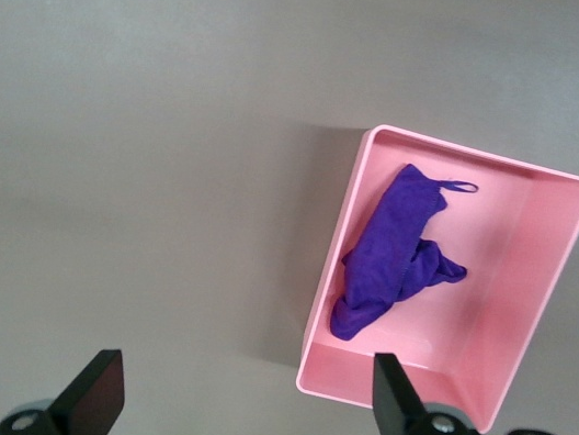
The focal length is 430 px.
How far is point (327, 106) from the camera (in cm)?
51.8
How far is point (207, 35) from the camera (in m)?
0.50
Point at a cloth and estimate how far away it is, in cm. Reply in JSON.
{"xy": [395, 249], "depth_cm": 51.6}
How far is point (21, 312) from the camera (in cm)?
60.5
